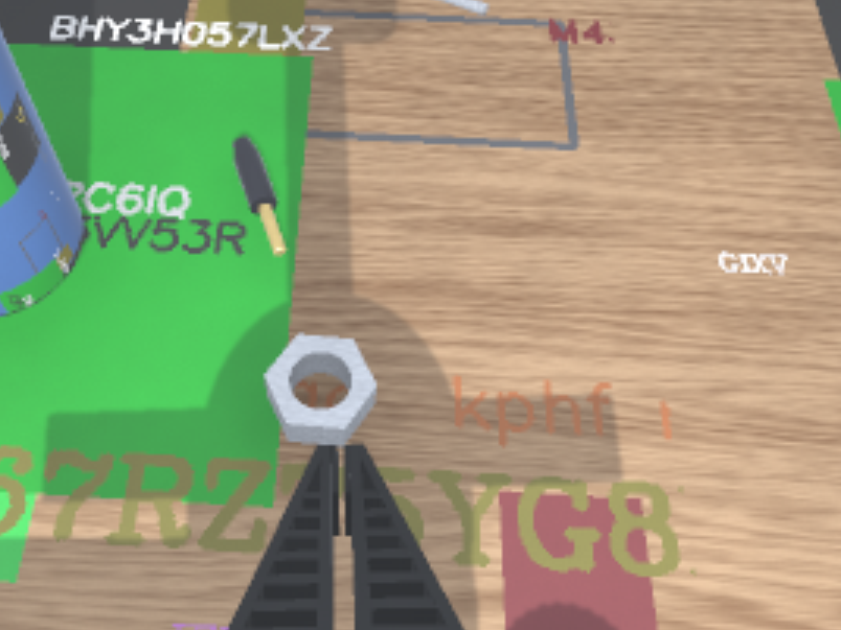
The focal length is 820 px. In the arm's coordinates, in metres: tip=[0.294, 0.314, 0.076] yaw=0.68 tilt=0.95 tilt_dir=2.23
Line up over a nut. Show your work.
Nut: at (321, 362)
Spot straight below the gripper: (337, 518)
Gap right in the image ≈ -0.004 m
Gap up in the image ≈ 0.040 m
Image right, in the arm's axes = (cos(yaw), sin(yaw)) = (cos(0.68), sin(0.68)) = (0.778, 0.629)
Image up, in the arm's axes = (-sin(yaw), cos(yaw)) = (-0.629, 0.778)
Move = gap right · image right + gap up · image up = -0.004 · (0.778, 0.629) + 0.040 · (-0.629, 0.778) = (-0.028, 0.029) m
Goal = tip + move = (0.294, 0.314) + (-0.028, 0.029) = (0.266, 0.343) m
Length of the move = √((-0.028)² + 0.029²) = 0.040 m
Lined up before the move (within 0.02 m)? 0.040 ≥ 0.02, so no
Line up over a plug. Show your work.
Plug: at (258, 189)
Spot straight below the gripper: (337, 518)
Gap right in the image ≈ -0.022 m
Gap up in the image ≈ 0.097 m
Image right, in the arm's axes = (cos(yaw), sin(yaw)) = (cos(0.68), sin(0.68)) = (0.778, 0.629)
Image up, in the arm's axes = (-sin(yaw), cos(yaw)) = (-0.629, 0.778)
Move = gap right · image right + gap up · image up = -0.022 · (0.778, 0.629) + 0.097 · (-0.629, 0.778) = (-0.078, 0.062) m
Goal = tip + move = (0.294, 0.314) + (-0.078, 0.062) = (0.216, 0.376) m
Length of the move = √((-0.078)² + 0.062²) = 0.100 m
Lined up before the move (within 0.02 m)? 0.100 ≥ 0.02, so no
